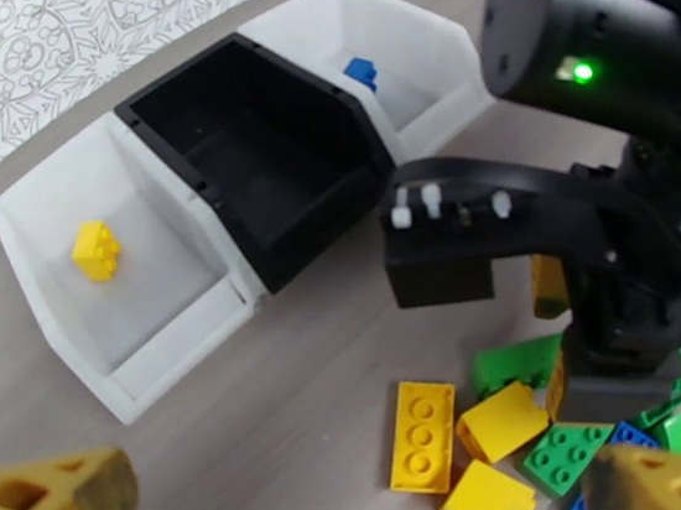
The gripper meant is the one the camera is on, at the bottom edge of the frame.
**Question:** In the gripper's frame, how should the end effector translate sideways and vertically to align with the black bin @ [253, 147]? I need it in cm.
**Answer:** 7.8 centimetres left / 4.6 centimetres down

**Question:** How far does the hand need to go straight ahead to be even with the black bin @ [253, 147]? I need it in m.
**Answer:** 0.349 metres

